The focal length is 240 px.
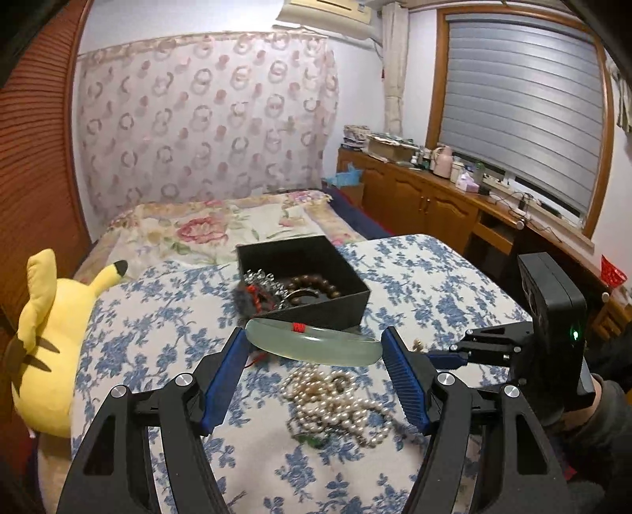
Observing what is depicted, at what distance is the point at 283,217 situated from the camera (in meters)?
1.236

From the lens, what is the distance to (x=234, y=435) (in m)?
0.168

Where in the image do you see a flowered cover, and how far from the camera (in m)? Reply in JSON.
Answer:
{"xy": [221, 225], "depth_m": 1.104}

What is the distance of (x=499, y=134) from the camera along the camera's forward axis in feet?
3.874

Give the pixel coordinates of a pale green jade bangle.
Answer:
(316,345)

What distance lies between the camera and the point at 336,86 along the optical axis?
5.889 ft

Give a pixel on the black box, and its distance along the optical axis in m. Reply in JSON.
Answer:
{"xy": [304, 285], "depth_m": 0.337}

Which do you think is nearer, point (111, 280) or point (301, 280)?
point (301, 280)

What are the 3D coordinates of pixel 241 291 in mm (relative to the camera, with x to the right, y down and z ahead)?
(-102, 30, 323)

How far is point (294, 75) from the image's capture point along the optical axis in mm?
1610

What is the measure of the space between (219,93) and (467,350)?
2172 millimetres

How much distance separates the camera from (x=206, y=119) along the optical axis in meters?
1.552

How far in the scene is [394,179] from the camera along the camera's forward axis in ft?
5.508

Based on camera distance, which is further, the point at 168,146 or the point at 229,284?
the point at 168,146

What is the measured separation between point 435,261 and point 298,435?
39.3 centimetres

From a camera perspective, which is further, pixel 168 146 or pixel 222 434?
pixel 168 146

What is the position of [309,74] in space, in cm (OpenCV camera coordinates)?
(-5.8, -172.2, 164.0)

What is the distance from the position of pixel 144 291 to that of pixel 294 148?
2061 millimetres

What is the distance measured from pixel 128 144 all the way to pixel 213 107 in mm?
762

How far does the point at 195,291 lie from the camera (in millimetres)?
312

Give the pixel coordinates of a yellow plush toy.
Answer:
(51,340)
